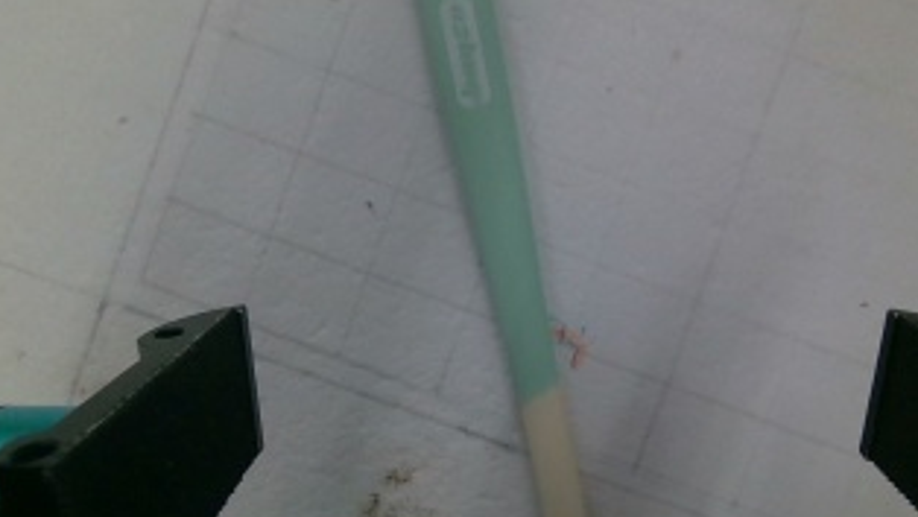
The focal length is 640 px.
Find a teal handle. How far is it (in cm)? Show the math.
Location: (489, 208)
Edge pixels: (459, 178), (522, 166)
Size in pixels = √((522 - 459)² + (178 - 166)²) = 64 px
Actual size ≈ 1.4 cm
Distance = focal length · actual size / size in pixels = 640 · 1.4 / 64 = 14.0 cm
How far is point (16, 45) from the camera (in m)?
0.14
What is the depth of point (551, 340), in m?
0.14
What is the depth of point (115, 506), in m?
0.06
